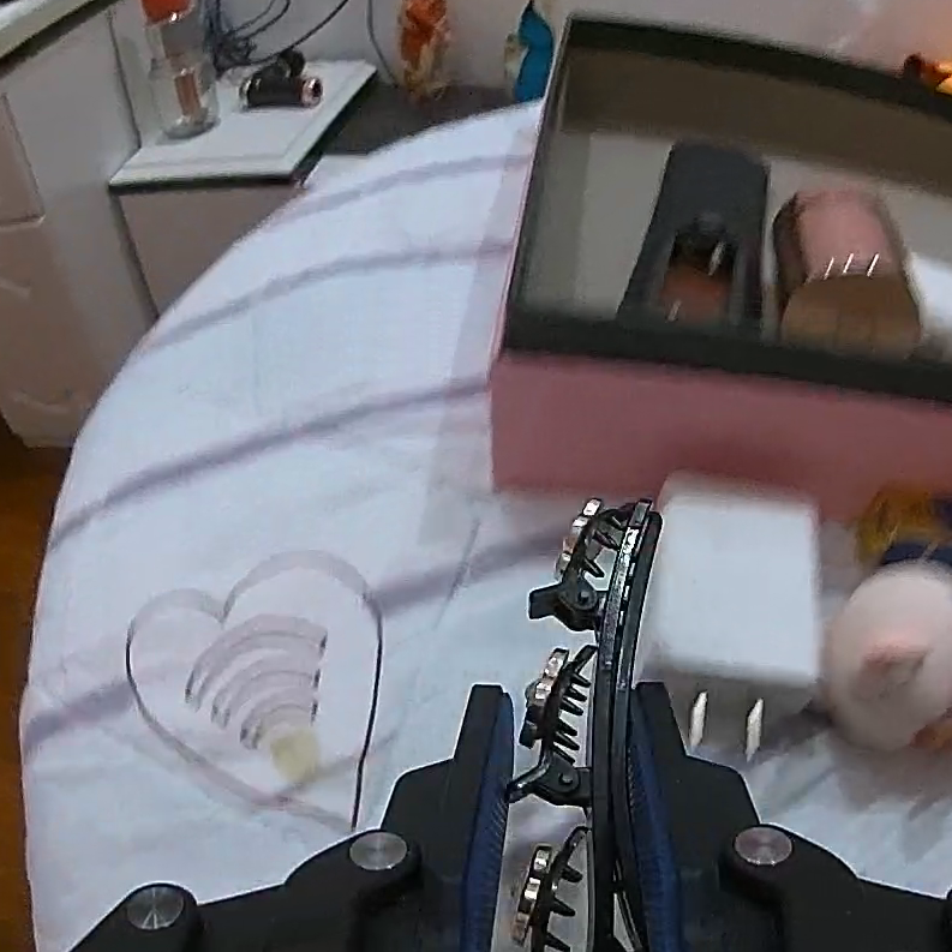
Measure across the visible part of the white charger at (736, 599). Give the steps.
Physical size ≈ 5.8 cm
Edge pixels: (718, 729), (753, 487)
Size in pixels = √((753 - 718)² + (729 - 487)²) = 245 px
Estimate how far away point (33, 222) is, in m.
0.708
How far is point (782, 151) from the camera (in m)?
0.324
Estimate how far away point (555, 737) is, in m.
0.117
